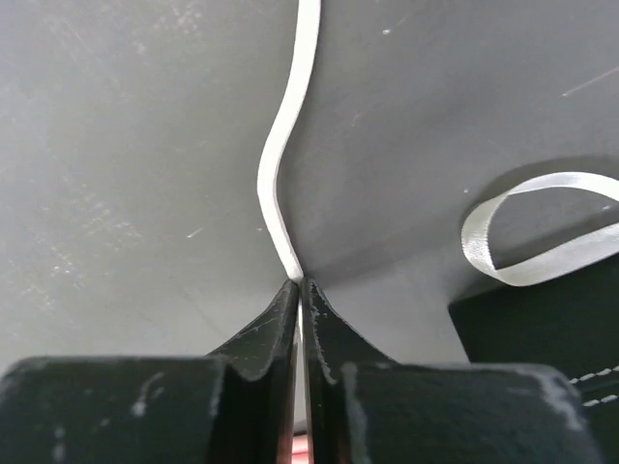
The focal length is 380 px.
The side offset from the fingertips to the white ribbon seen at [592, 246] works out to 4.3 inches right.
